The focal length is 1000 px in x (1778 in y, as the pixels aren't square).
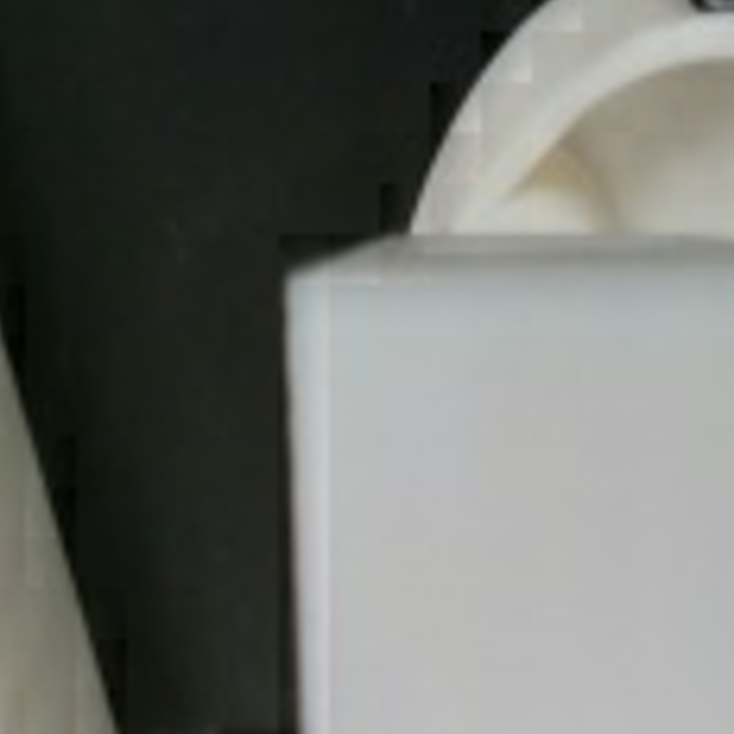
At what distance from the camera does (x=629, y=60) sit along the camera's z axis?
0.128 meters

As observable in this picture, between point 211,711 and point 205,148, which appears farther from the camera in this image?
point 211,711

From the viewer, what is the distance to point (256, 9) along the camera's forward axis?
0.163 metres

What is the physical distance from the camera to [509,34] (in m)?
0.159

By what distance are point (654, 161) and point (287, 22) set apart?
6.0 centimetres

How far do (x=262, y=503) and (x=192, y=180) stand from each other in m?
0.035

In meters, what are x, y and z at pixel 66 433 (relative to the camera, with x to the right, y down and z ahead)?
(-0.052, 0.006, 0.185)

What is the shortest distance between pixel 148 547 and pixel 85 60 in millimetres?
51

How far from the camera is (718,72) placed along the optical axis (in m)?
0.142

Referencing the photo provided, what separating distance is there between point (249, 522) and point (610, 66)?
0.282 ft

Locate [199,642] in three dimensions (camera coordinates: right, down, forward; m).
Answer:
(-0.030, 0.028, 0.192)

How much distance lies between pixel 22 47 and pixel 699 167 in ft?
0.357

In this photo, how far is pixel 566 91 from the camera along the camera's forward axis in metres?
0.128

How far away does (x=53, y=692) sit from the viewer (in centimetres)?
18.3

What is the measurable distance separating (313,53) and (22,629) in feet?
0.239

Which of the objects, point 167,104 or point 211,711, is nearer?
point 167,104

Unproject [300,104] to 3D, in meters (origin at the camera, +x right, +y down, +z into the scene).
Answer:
(-0.011, -0.024, 0.166)

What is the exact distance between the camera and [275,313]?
17.5 centimetres

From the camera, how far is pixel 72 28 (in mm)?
167

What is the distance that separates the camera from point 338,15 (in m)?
0.162
